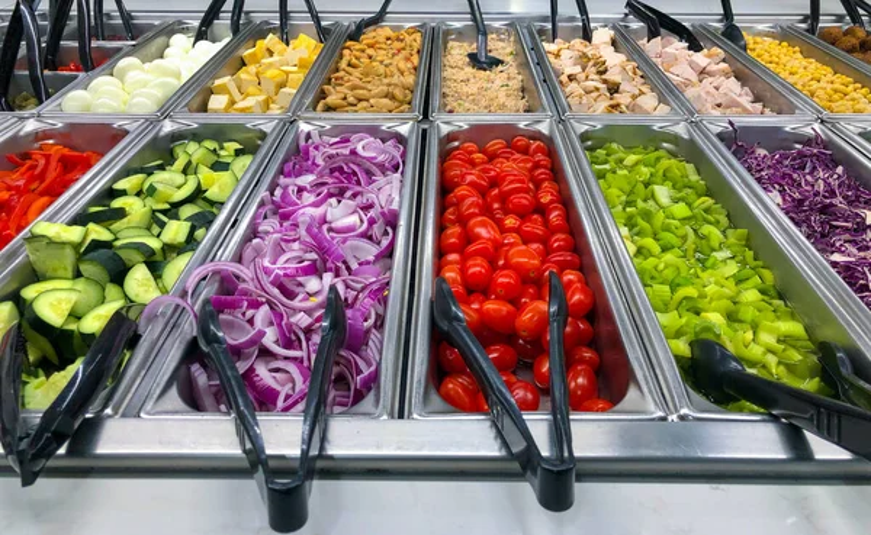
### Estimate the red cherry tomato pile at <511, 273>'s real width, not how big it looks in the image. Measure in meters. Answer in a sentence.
I'd say 0.132 m.

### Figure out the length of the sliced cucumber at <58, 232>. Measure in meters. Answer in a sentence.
I'd put the sliced cucumber at <58, 232> at 0.050 m.

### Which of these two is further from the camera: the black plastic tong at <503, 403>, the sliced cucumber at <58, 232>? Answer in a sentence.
The farther one is the sliced cucumber.

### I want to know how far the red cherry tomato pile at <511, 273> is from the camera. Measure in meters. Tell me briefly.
Close to 0.782 m.

